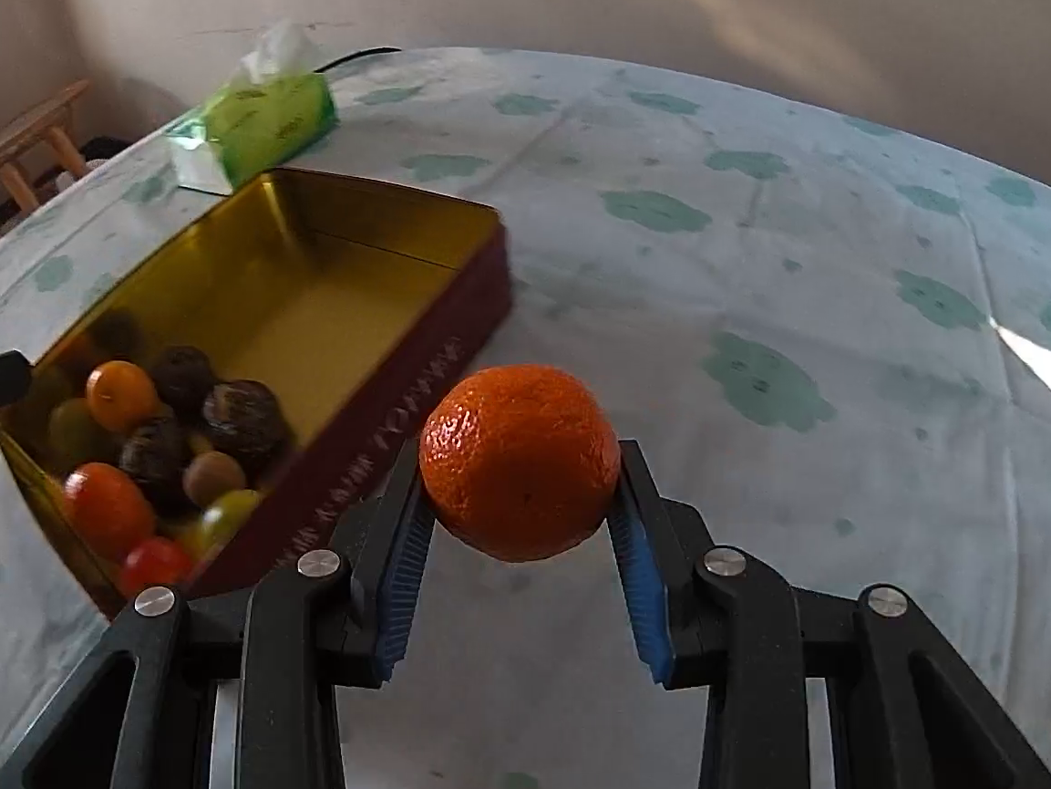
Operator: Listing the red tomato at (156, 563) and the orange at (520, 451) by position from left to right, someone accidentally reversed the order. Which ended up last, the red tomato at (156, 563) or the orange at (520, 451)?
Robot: The red tomato
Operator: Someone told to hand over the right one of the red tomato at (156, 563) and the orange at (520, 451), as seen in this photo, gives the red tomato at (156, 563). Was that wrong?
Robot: Yes
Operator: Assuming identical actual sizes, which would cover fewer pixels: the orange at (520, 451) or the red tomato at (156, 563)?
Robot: The red tomato
